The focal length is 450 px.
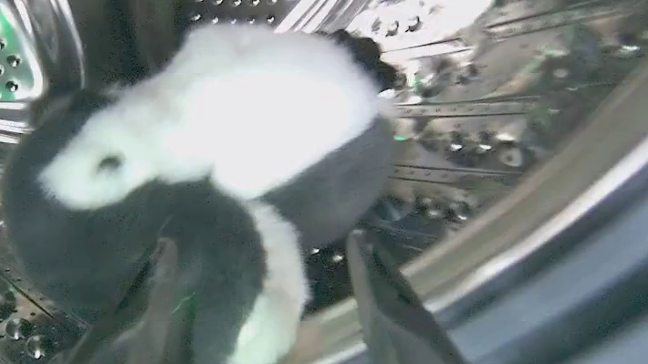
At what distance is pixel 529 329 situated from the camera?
13.4cm

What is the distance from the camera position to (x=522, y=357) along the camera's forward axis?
0.13m

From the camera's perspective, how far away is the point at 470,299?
144 mm

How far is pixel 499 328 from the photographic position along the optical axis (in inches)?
5.41

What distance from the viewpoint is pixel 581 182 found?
0.479 feet

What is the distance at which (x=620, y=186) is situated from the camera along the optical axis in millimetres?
138

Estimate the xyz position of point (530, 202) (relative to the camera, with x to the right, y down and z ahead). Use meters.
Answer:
(0.066, 0.007, 0.154)

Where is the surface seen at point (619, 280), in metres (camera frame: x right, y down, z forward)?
(0.080, 0.027, 0.131)

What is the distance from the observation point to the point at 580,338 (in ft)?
0.42

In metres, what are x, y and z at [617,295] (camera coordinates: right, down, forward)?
(0.079, 0.031, 0.130)

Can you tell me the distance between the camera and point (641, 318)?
12.5 cm

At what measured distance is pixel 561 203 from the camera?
14.6 cm
